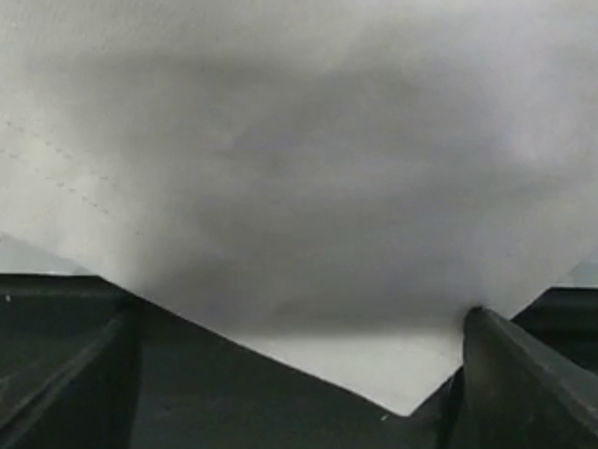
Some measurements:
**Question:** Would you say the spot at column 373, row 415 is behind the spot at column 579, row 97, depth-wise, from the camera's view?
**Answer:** Yes

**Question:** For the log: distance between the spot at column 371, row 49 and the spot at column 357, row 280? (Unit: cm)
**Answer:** 4.8

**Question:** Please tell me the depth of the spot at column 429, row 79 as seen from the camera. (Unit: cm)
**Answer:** 11.4

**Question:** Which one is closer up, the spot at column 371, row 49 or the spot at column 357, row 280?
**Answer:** spot at column 371, row 49

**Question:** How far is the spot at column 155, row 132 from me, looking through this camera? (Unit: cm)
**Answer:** 12.1

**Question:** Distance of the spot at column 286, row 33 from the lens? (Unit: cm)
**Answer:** 10.9

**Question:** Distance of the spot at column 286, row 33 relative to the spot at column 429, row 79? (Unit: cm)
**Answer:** 2.3

